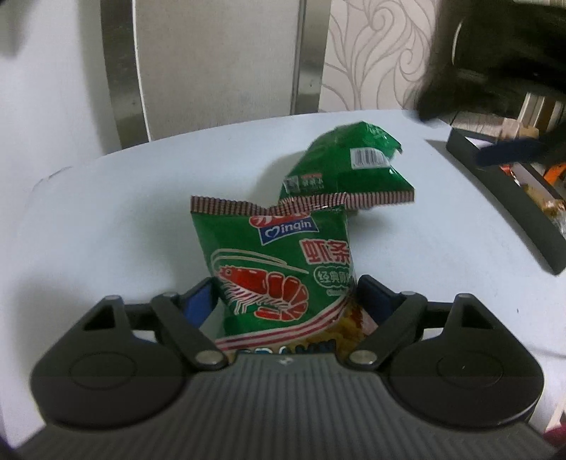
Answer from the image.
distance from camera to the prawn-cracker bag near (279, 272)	12 cm
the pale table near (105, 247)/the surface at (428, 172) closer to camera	the pale table near (105, 247)
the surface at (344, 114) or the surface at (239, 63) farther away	the surface at (344, 114)
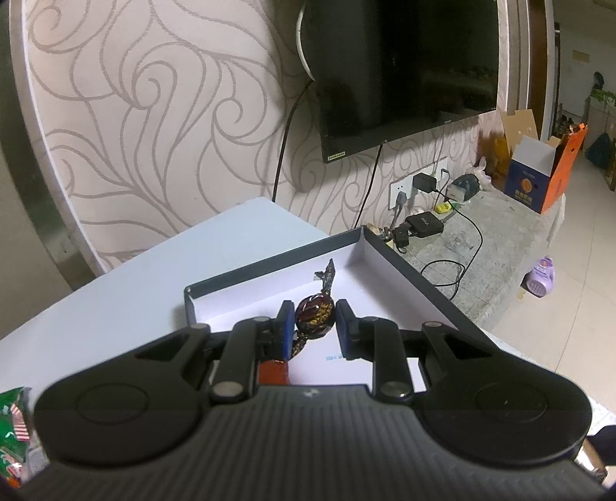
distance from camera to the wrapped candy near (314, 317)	14 cm
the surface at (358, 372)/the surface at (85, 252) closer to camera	the surface at (358, 372)
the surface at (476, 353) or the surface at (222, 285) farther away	the surface at (222, 285)
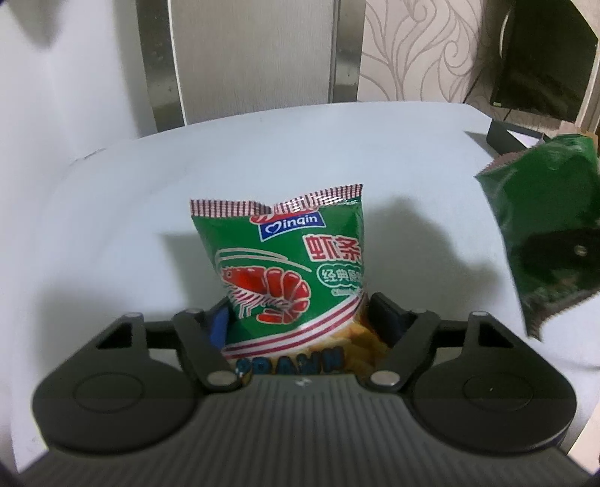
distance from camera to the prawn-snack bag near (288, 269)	11 cm
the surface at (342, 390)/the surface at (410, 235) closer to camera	the surface at (342, 390)
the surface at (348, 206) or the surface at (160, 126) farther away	the surface at (160, 126)
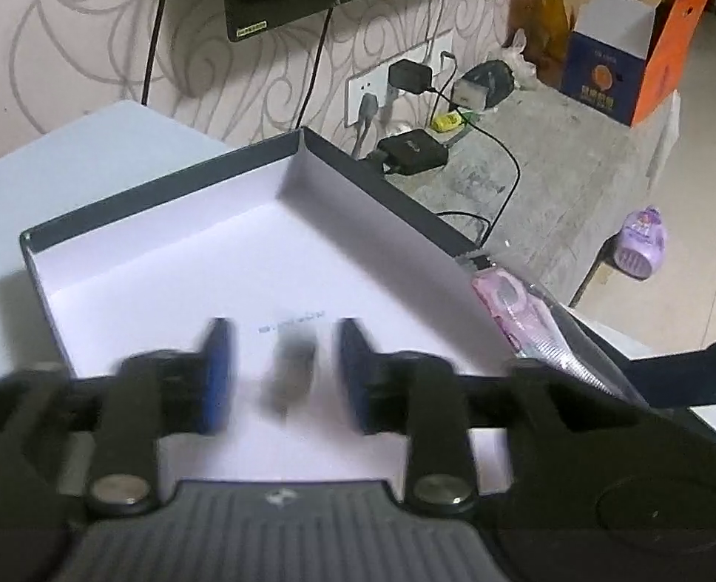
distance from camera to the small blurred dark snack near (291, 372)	23 cm
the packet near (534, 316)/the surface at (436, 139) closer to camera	the packet near (534, 316)
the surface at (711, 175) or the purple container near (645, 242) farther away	the surface at (711, 175)
